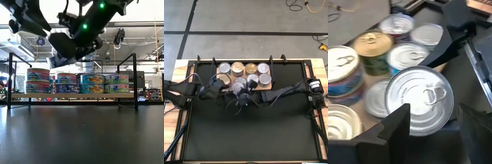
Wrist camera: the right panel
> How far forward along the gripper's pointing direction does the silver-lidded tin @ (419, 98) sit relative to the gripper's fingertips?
Roughly 62 millimeters.
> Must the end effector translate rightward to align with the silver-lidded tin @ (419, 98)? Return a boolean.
false
